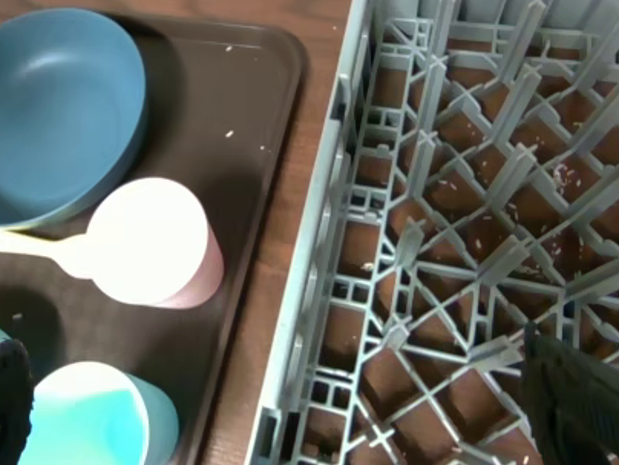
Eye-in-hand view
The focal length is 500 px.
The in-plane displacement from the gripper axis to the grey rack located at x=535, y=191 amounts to 186 mm to the right and 67 mm down.
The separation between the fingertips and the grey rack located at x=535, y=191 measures 315 mm.
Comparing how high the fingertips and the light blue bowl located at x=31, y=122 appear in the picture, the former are lower.
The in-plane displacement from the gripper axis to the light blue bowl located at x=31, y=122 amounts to 214 mm to the left and 51 mm down.
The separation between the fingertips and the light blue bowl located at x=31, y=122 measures 422 mm.
